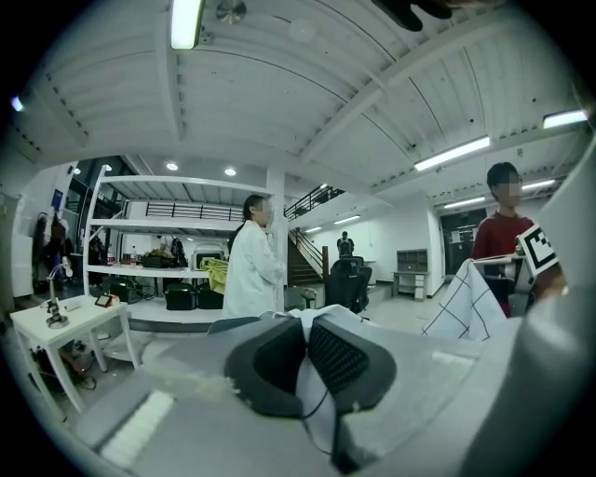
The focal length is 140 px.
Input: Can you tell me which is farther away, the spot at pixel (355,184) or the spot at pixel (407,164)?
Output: The spot at pixel (355,184).
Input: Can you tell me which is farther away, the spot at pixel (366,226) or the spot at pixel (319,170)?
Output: The spot at pixel (366,226).
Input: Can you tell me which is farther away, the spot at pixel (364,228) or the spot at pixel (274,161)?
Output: The spot at pixel (364,228).
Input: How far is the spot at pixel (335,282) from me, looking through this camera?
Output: Around 4.2 feet.
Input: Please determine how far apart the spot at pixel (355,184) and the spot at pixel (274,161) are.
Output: Around 5.8 feet.
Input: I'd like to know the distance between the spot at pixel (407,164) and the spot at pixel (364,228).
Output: Around 8.7 feet.
